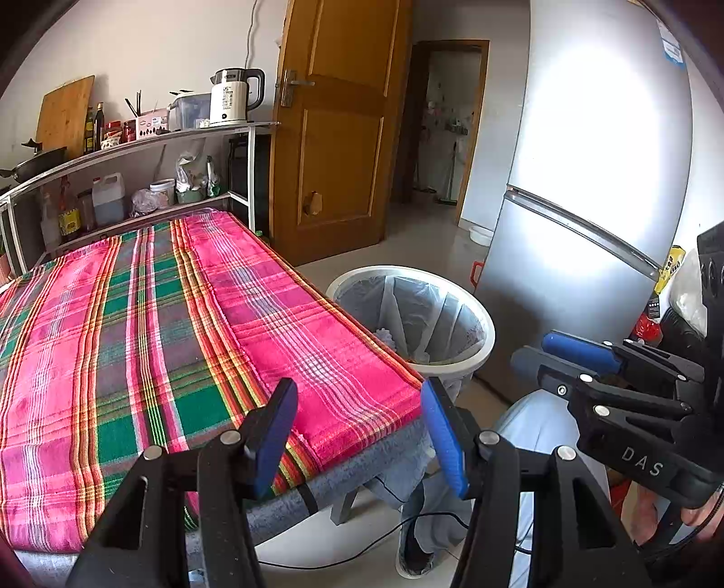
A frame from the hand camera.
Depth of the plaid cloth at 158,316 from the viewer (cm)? about 23.7 cm
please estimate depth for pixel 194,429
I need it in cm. about 15.1 cm
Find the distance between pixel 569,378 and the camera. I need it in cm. about 10.3 cm
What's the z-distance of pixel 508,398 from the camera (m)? about 0.796 m
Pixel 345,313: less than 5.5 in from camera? no
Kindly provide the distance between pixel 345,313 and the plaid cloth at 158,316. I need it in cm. about 20.0 cm
